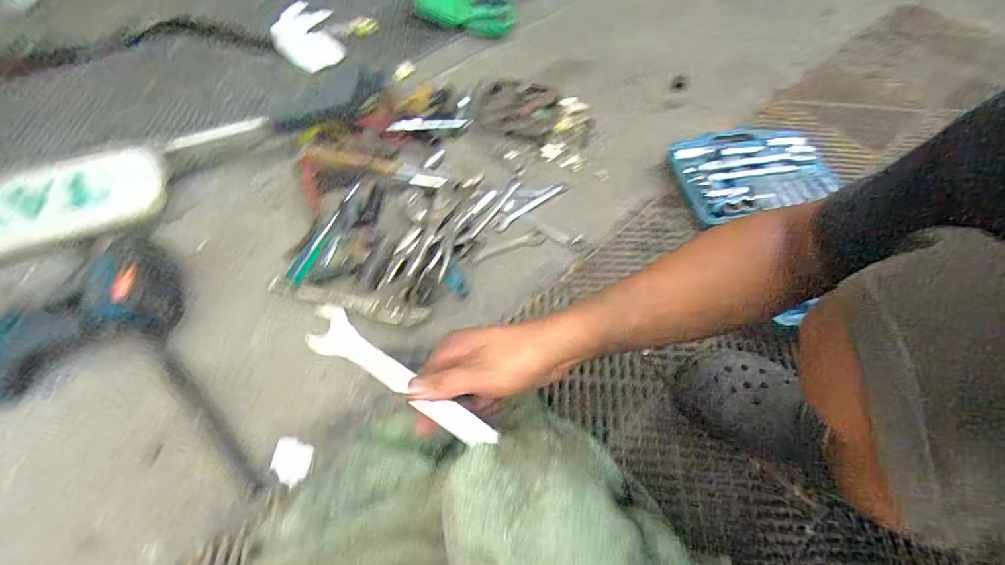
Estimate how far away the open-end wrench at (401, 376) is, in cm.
35.4
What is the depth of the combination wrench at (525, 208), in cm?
71.6
